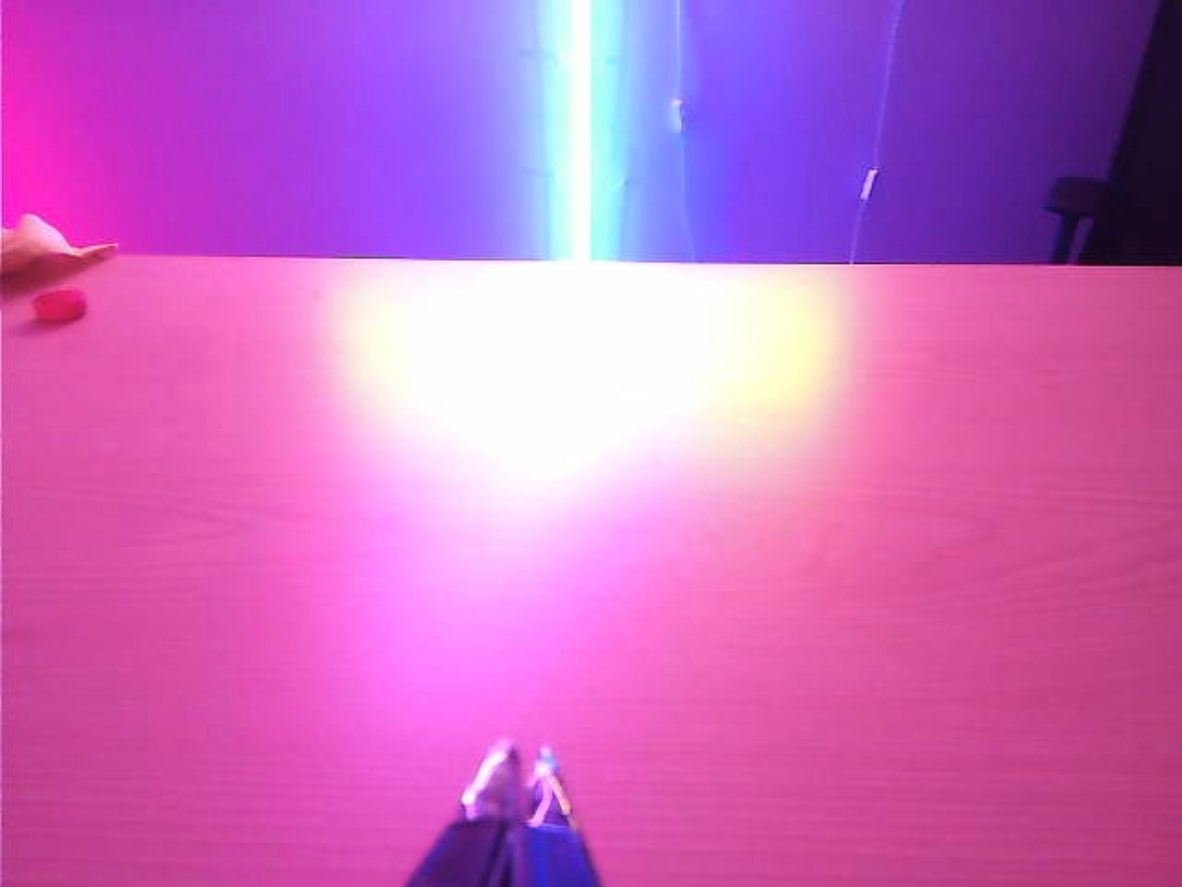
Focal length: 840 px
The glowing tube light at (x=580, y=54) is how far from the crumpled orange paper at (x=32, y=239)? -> I'd say 128.1 cm.
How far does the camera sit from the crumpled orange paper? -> Depth: 65.3 cm.
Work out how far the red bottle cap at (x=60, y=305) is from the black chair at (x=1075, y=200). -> About 150.1 cm apart.
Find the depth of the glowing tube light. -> It's 169.7 cm away.
